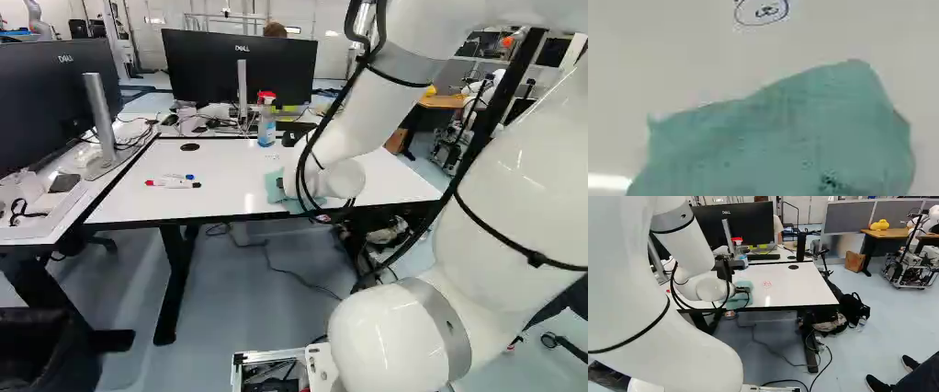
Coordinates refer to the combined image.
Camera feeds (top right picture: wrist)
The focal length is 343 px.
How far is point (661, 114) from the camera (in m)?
0.275
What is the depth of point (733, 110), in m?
0.219
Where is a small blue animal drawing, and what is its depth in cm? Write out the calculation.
Pixel: (760, 6)
Edges: (734, 8), (789, 6)
Size in the image = √((789 − 734)² + (8 − 6)²) = 55 px
Actual size ≈ 5.6 cm
Depth = focal length × actual size ÷ size in the image = 343 × 5.6 ÷ 55 = 34.9 cm
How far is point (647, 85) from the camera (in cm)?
29.5
